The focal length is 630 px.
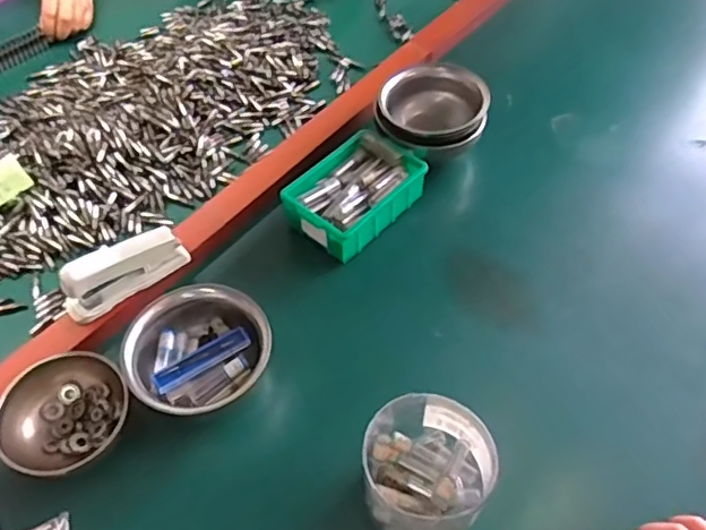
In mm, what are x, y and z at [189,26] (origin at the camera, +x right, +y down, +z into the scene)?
(-228, -332, 881)

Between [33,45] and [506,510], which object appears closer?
[506,510]

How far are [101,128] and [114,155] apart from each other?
44 millimetres

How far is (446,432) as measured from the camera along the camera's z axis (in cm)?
54.2

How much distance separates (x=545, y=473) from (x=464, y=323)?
16.2 cm

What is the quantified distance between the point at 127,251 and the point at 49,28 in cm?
45.2

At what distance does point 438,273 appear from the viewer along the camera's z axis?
0.691m

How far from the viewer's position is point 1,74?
0.856 metres

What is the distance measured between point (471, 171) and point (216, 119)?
0.326 metres

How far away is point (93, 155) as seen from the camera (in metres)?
0.715

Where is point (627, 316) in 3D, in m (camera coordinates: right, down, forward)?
(0.270, 0.051, 0.623)

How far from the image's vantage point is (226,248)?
2.210 feet

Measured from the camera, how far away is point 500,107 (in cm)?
84.0

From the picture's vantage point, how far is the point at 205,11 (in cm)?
93.3

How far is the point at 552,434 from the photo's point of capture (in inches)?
22.96

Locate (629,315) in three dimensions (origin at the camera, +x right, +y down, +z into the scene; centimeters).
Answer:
(27.3, 5.0, 62.4)

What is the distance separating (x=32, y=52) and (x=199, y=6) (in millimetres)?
243

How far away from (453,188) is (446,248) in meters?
0.098

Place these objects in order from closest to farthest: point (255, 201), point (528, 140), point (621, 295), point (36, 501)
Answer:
point (36, 501)
point (621, 295)
point (255, 201)
point (528, 140)

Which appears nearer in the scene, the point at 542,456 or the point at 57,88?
the point at 542,456

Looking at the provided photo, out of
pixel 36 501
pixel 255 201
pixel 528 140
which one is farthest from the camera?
pixel 528 140

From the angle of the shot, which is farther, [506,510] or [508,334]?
[508,334]

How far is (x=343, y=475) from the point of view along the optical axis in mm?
572
